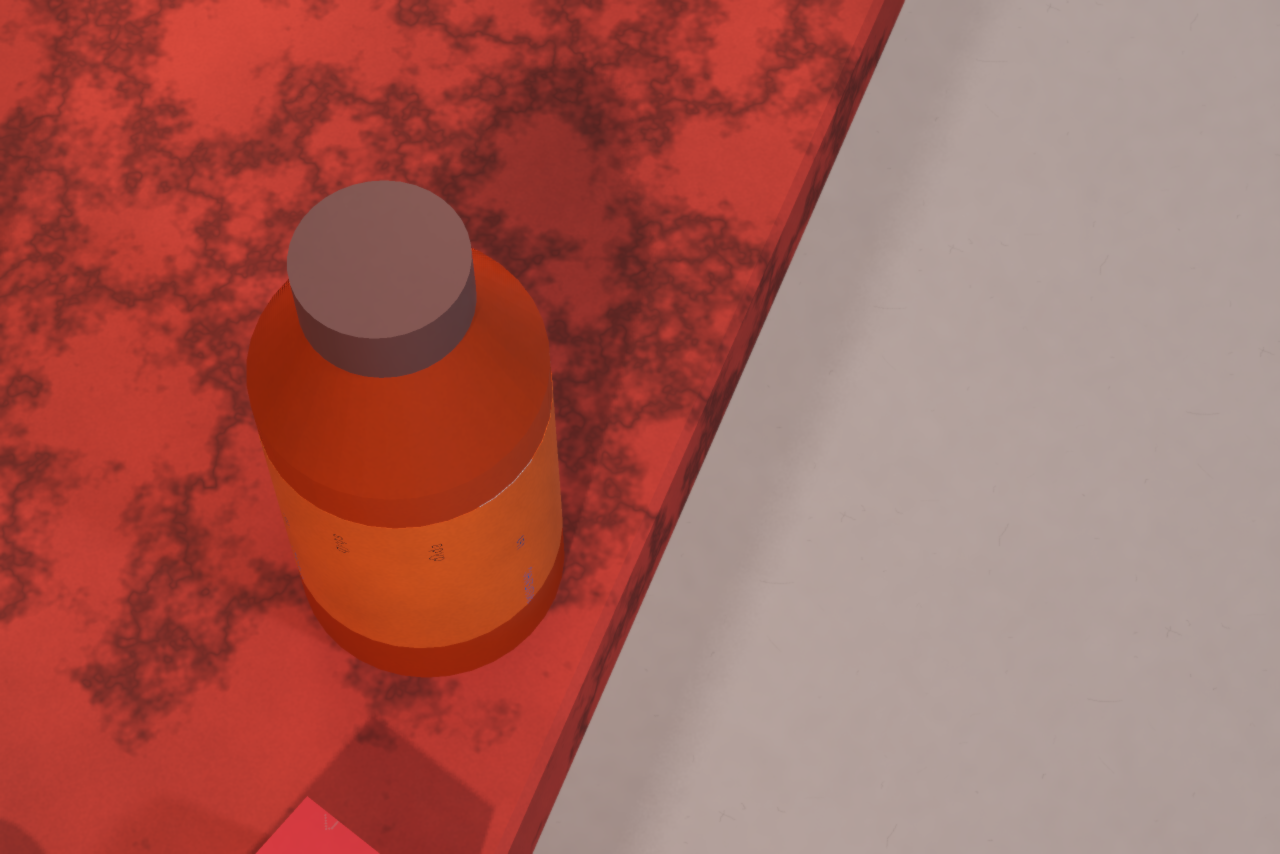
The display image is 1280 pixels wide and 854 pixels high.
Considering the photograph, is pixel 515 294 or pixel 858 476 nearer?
pixel 515 294

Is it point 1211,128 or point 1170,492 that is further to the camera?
point 1211,128

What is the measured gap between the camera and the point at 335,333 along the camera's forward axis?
1.375 ft

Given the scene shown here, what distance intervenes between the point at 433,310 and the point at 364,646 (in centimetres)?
10.8

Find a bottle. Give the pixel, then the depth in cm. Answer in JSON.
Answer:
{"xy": [410, 433], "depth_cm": 43.7}

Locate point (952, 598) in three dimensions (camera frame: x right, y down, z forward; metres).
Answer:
(0.170, 0.093, 1.422)

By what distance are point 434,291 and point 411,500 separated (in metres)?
0.041

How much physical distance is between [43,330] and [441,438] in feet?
0.480

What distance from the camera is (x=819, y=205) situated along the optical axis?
1.540 metres

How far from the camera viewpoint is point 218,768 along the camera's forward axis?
1.656ft

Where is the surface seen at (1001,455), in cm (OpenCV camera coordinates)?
(20.2, 1.6, 146.2)

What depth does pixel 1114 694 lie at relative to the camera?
4.577 feet

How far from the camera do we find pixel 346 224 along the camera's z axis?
0.428 meters

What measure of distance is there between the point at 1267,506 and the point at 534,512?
1.037 meters

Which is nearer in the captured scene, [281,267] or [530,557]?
[530,557]

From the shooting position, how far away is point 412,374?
43.1 cm

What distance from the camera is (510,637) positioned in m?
0.510

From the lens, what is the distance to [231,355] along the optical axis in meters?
0.547
